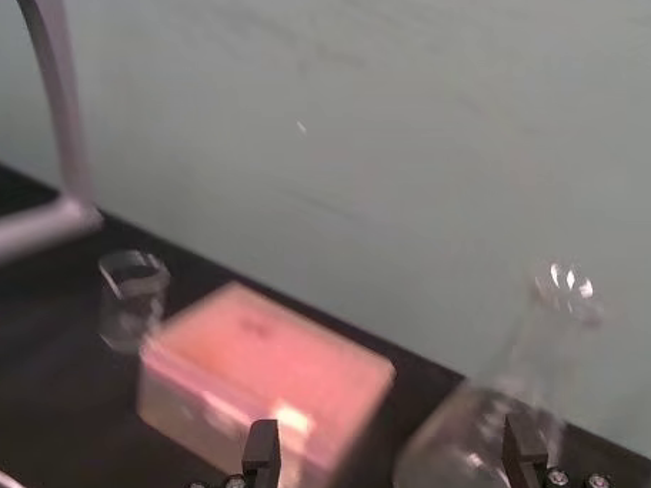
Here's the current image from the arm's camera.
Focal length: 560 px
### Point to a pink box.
x=269, y=394

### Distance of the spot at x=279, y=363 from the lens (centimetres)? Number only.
31.3

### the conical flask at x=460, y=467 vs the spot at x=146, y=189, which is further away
spot at x=146, y=189

